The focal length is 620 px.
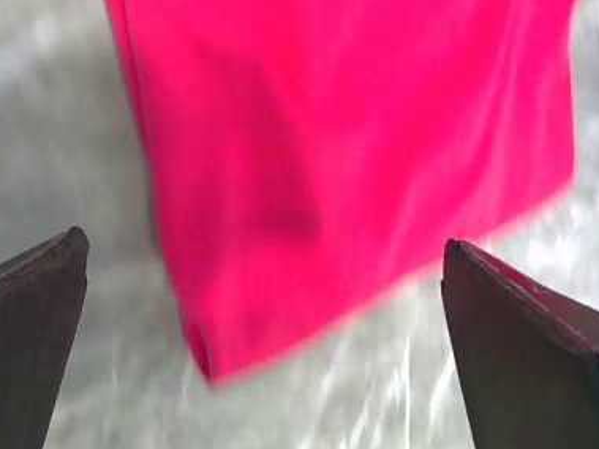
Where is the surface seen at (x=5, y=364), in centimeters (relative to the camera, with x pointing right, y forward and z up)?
(-5.1, 10.8, -2.4)

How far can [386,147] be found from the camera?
9.36 inches

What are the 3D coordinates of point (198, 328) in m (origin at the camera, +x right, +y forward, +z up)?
(-0.034, 0.213, -0.035)

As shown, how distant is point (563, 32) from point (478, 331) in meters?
0.22

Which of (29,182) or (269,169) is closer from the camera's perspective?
(29,182)

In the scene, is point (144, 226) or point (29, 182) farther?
point (144, 226)

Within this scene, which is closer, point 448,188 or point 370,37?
point 370,37

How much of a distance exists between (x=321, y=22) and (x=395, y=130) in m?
0.06

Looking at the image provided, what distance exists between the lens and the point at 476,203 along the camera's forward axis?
279 millimetres

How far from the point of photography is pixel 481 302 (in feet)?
0.39

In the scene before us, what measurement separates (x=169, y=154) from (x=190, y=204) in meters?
0.02

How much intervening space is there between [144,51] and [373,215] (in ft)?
0.35

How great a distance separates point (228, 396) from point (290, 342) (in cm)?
3.7

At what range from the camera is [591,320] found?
96mm

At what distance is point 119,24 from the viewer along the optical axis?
7.25 inches

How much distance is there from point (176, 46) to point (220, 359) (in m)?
0.11

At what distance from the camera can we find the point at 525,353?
99mm

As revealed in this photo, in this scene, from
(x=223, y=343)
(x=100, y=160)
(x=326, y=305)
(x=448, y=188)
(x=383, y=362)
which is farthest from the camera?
(x=383, y=362)

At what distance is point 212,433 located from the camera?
0.811 ft

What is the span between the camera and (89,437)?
0.708 feet

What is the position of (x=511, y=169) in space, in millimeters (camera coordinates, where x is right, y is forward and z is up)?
(100, 292, 26)

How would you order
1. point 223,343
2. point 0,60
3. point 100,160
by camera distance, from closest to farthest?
point 0,60, point 100,160, point 223,343

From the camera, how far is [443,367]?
0.33 m
